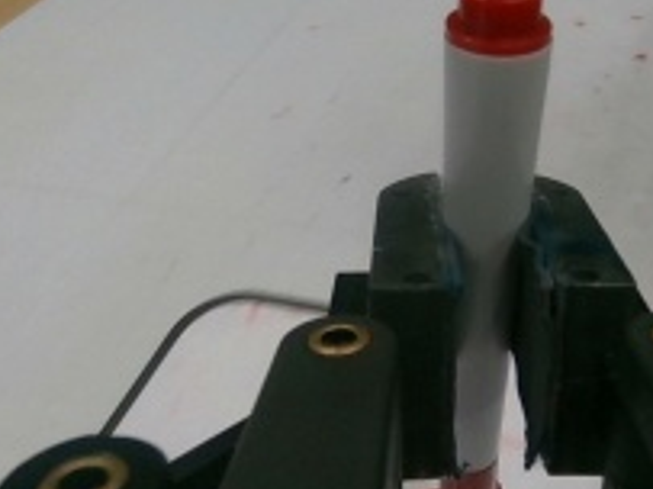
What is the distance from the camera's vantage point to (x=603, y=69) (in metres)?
0.282

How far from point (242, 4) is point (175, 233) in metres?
0.179

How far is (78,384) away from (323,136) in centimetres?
12.8

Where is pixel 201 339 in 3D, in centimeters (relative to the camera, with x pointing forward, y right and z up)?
(20.6, -3.5, -2.7)

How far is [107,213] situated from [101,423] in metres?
0.093

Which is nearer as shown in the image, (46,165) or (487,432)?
(487,432)

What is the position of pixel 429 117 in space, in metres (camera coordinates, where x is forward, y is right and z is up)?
(0.276, 0.041, 0.050)

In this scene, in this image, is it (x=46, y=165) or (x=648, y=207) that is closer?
(x=648, y=207)

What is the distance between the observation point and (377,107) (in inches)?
11.30

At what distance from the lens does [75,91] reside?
1.102 ft

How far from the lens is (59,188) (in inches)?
11.07

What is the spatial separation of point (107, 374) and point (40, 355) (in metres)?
0.025

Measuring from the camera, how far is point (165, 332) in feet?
0.702

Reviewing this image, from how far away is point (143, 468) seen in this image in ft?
0.208

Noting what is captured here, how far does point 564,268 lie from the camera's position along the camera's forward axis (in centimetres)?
8.0

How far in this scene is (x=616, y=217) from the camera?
0.216m

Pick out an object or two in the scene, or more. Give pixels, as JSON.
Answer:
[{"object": "red-capped marker", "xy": [493, 168]}]

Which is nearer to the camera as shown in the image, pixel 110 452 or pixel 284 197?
pixel 110 452
